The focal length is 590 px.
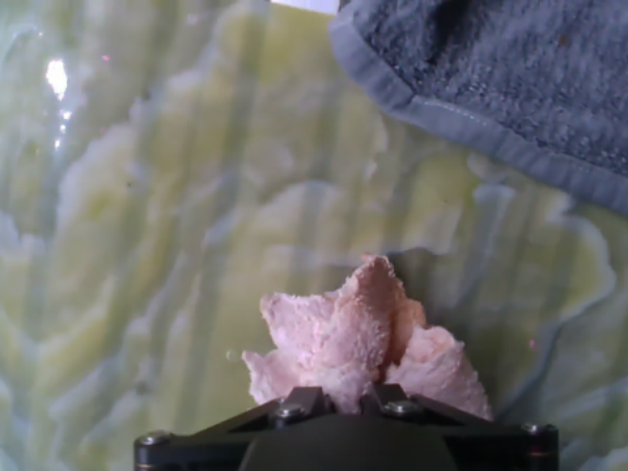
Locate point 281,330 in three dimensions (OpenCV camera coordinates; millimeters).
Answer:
(-11, 33, 209)

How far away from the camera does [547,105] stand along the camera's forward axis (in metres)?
0.251

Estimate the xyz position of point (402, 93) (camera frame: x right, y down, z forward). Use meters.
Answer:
(0.038, -0.062, 0.254)

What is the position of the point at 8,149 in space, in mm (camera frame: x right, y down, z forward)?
(-138, -39, 281)

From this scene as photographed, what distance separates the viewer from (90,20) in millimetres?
270

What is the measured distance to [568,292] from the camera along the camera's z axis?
0.880 ft

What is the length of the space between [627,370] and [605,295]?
3.9cm

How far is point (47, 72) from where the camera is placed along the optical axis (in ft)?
0.900

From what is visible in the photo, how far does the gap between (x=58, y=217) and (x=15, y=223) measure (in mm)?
20

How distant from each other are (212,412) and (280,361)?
4.14 inches

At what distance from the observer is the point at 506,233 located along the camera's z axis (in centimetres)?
26.7

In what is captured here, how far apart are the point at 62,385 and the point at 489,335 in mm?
206

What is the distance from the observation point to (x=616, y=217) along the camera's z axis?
0.859ft

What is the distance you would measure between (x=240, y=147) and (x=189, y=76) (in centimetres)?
3.8

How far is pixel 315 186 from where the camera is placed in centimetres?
27.2

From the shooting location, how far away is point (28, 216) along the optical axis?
28.5 cm

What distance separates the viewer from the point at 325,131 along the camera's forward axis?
26.8 centimetres

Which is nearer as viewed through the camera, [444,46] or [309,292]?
[444,46]

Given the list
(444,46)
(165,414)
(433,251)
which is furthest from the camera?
(165,414)

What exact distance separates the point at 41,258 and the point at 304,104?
0.142 m

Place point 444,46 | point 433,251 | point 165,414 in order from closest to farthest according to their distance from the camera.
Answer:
point 444,46 → point 433,251 → point 165,414

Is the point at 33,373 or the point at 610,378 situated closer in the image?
the point at 610,378

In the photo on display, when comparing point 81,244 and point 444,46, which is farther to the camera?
point 81,244
